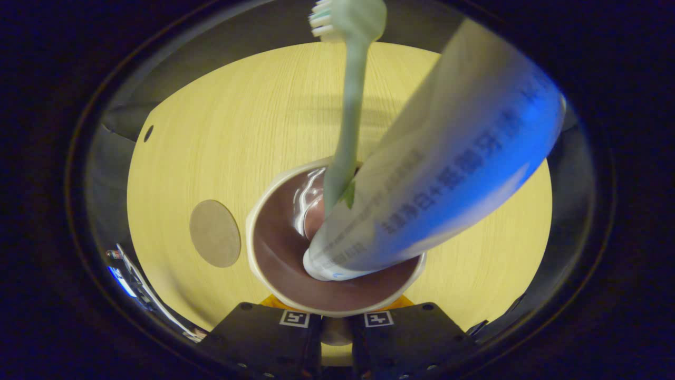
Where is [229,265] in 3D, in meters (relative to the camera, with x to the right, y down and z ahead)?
(-0.131, 0.097, 0.155)

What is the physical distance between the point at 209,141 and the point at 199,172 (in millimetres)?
48

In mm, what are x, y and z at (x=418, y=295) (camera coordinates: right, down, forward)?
(97, 137, 153)

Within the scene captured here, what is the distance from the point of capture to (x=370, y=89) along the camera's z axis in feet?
0.537

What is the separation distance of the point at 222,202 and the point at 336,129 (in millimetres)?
154

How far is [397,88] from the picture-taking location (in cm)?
16.3

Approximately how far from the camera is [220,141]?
6.35 inches

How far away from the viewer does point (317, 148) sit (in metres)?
0.161

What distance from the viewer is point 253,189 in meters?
0.158

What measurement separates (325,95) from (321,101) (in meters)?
0.011

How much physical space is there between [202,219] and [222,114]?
15.8 cm

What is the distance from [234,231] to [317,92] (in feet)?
0.661

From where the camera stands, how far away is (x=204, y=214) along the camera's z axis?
0.515 feet

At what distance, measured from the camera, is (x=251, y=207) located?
15.8 centimetres

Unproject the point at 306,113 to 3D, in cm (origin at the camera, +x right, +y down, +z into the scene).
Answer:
(-3.5, -10.0, 16.3)

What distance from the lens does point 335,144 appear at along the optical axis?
6.37 inches

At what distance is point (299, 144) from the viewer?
16.1cm

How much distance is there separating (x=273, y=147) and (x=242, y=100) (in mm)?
105
